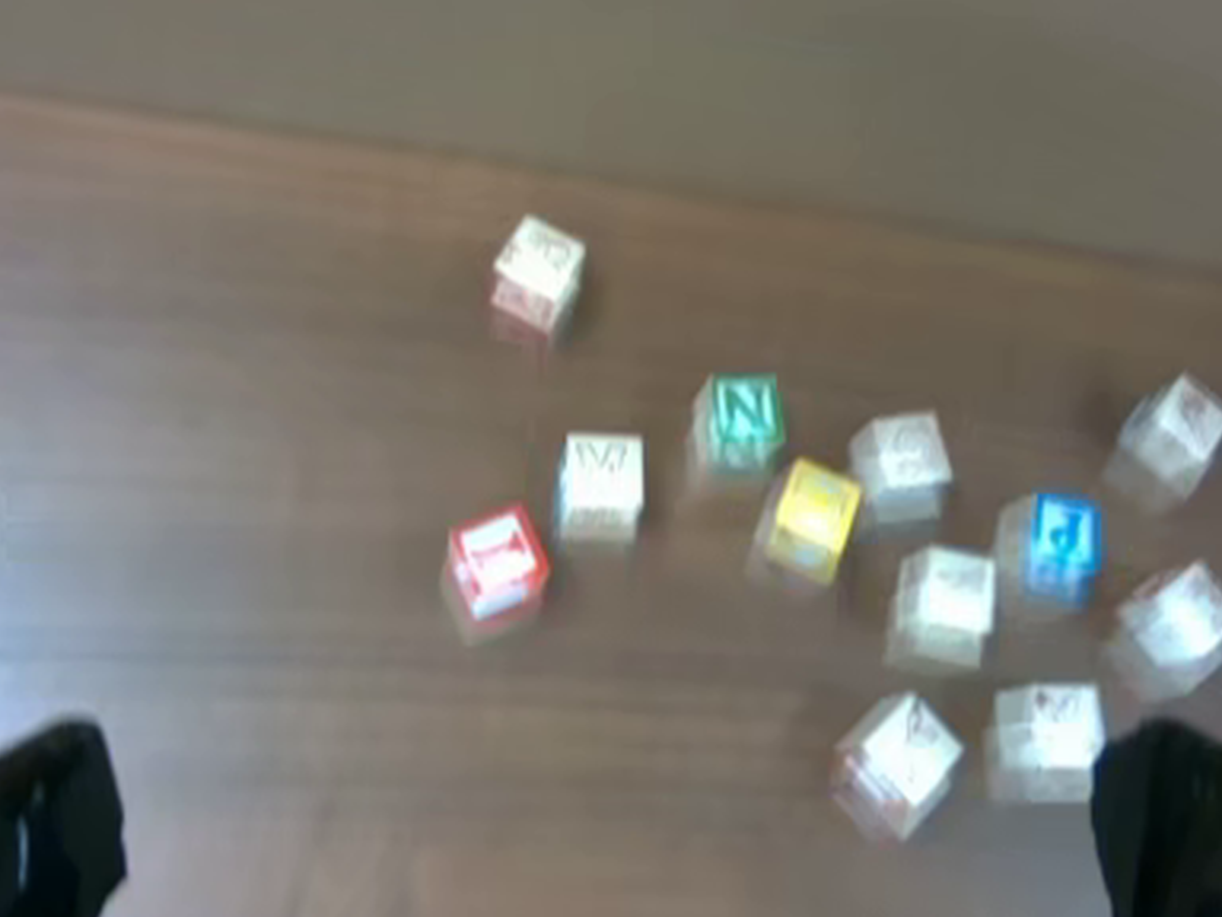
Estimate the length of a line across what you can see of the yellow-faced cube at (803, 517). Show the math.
Physical span ≈ 3.2 cm
Opposite edges: (773, 507), (848, 534)
Apparent span = √((848 − 773)² + (534 − 507)²) = 80 px
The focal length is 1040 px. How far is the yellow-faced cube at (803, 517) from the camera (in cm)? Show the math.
Distance = focal length × physical span / apparent span = 1040 × 3.2 / 80 = 41.6 cm
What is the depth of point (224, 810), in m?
0.367
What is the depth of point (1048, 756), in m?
0.394
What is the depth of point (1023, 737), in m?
0.405
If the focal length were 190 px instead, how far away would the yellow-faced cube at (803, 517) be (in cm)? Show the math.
Distance = focal length × physical span / apparent span = 190 × 3.2 / 80 = 7.6 cm
